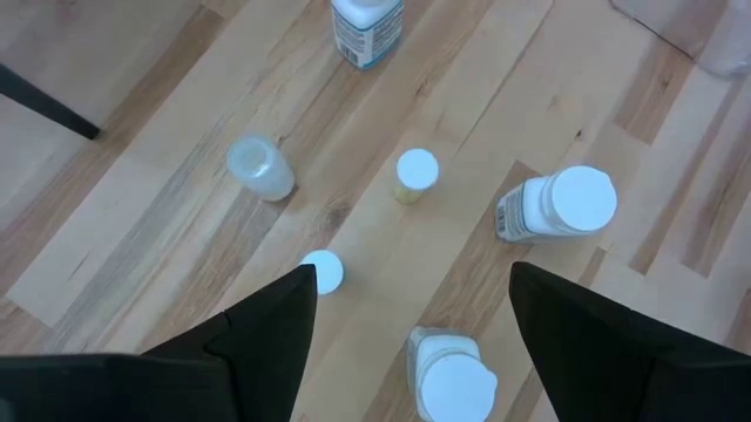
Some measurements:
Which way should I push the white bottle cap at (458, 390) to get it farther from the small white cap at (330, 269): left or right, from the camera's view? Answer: Right
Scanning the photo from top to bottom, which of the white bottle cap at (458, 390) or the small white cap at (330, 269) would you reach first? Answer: The small white cap
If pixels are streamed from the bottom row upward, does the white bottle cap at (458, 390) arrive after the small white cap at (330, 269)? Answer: No
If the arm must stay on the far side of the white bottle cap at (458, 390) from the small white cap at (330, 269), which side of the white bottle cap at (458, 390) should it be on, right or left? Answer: Right
